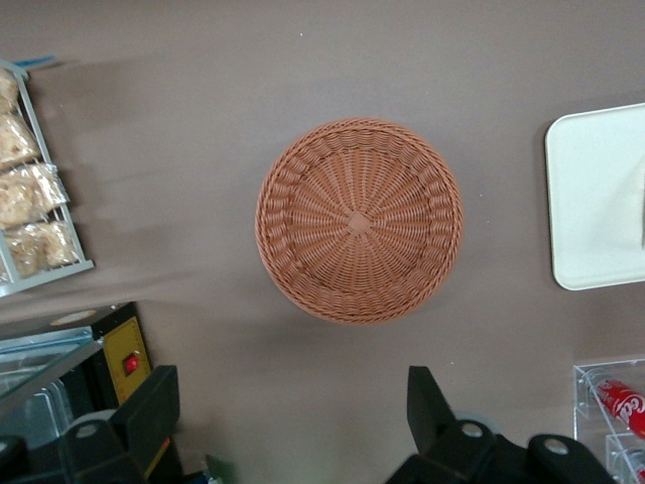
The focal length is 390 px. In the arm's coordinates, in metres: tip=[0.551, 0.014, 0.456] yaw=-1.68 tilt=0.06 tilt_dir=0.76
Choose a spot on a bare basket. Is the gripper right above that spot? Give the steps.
Bare basket: at (359, 219)
Spot straight below the gripper: (328, 244)
Error right in the picture ≈ 0.047 m
Error up in the picture ≈ 0.038 m
Picture right, in the arm's axes = (cos(yaw), sin(yaw)) = (cos(-1.68), sin(-1.68)) = (-0.109, -0.994)
Picture up, in the arm's axes = (-sin(yaw), cos(yaw)) = (0.994, -0.109)
Move = error right * picture right + error up * picture up = 0.047 * (-0.109, -0.994) + 0.038 * (0.994, -0.109) = (0.033, -0.051) m
New position = tip + move = (0.551, 0.014) + (0.033, -0.051) = (0.584, -0.037) m
Length of the move = sqrt(0.033^2 + (-0.051)^2) = 0.061 m
Lined up (within 0.02 m)? 0.061 >= 0.02, so no
